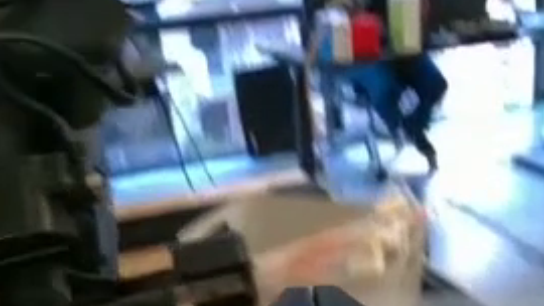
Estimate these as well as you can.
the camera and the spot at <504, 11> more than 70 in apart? yes
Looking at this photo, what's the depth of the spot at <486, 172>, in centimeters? ~353.5 cm
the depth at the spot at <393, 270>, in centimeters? ~50.0 cm
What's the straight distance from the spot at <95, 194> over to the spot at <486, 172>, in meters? ~3.462 m
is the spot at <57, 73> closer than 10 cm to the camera no
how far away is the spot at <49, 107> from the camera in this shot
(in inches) ~11.4 in
